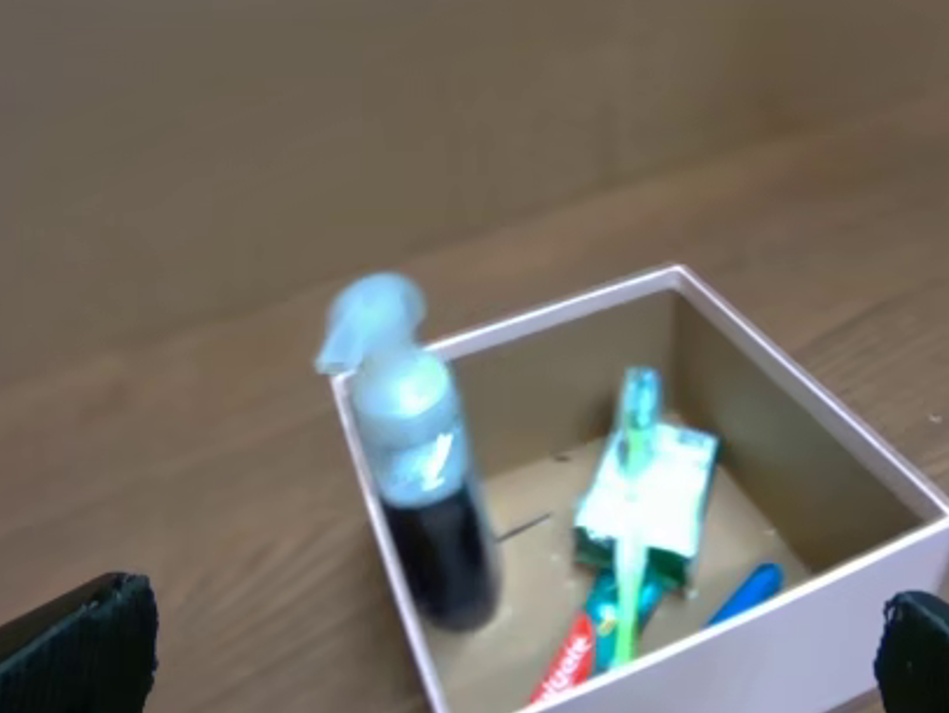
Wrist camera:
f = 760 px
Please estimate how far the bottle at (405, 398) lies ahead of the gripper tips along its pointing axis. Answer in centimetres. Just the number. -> 18.7
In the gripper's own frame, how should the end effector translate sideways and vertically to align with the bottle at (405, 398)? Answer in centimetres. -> 4.2 left; 7.5 down
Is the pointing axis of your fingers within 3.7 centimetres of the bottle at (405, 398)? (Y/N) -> N
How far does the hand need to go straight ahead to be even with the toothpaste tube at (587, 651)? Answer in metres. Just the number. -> 0.157
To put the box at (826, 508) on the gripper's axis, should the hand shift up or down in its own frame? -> down
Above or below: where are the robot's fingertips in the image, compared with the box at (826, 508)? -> below
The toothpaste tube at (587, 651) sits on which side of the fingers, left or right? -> right
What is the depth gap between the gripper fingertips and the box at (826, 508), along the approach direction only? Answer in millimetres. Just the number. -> 202
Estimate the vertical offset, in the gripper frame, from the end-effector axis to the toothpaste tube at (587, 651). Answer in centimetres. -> 17.8 down
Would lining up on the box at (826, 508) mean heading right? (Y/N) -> Y
